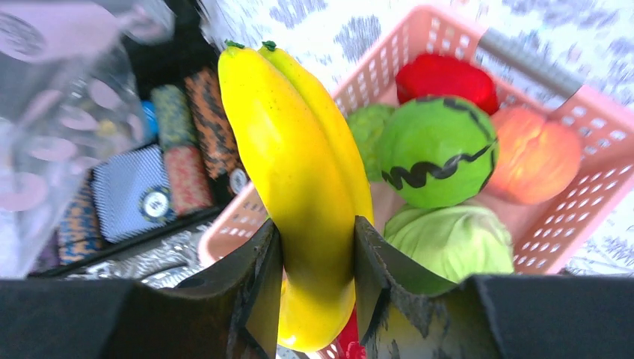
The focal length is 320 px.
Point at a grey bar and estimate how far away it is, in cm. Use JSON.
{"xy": [562, 81], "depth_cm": 23.5}
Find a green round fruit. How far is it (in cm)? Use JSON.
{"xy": [436, 146], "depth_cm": 20.2}
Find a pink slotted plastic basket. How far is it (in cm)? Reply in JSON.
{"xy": [551, 227], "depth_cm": 25.9}
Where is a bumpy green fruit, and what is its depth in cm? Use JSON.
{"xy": [368, 120], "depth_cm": 27.2}
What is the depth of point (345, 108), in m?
0.30
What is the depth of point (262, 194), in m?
0.12
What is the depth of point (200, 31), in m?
0.37
